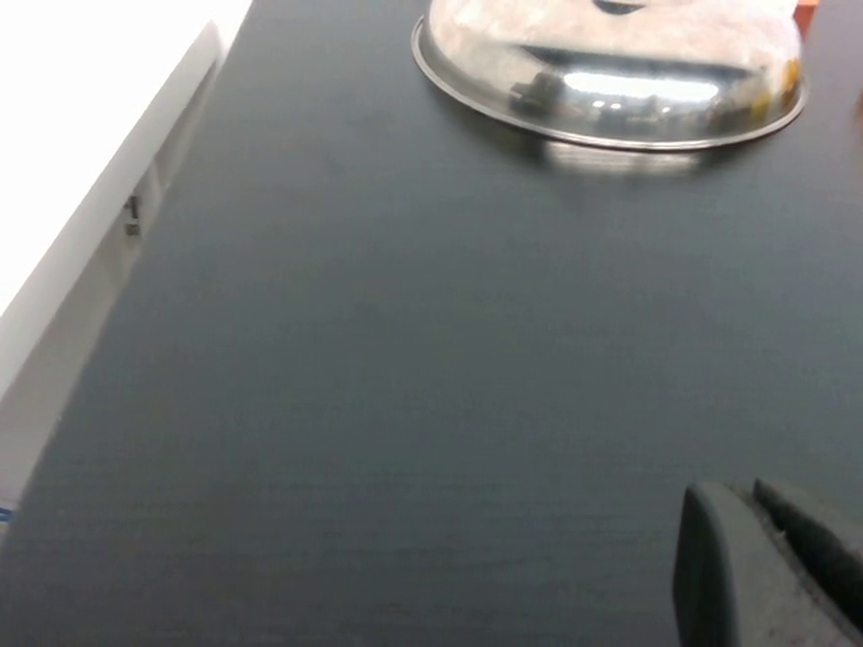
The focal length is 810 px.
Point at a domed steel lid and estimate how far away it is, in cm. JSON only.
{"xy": [661, 74], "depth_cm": 42.3}
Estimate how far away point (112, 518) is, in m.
0.232
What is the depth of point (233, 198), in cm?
35.7
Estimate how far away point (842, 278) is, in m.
0.332
